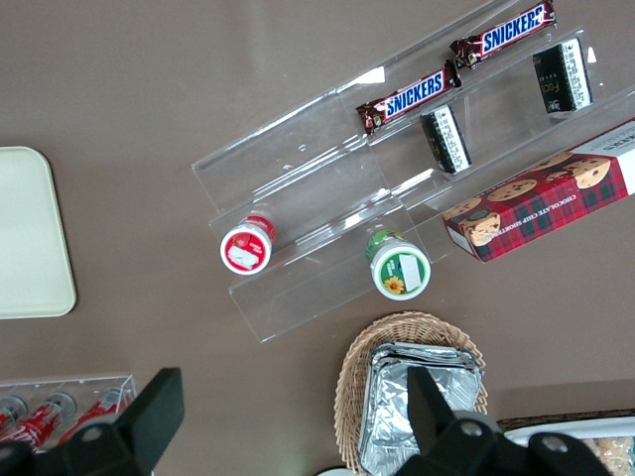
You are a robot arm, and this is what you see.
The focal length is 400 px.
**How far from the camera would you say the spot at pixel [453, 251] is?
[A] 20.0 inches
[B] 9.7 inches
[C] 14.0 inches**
[A]

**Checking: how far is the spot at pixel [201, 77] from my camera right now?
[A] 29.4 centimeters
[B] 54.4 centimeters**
[B]

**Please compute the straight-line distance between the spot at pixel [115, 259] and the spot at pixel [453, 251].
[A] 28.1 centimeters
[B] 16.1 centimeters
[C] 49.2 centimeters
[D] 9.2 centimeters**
[C]

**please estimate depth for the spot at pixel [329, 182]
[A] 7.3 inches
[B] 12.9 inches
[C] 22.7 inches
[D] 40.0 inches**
[C]

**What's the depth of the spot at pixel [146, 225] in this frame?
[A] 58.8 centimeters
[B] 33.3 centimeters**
[A]

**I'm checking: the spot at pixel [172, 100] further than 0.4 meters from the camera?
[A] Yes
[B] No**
[A]

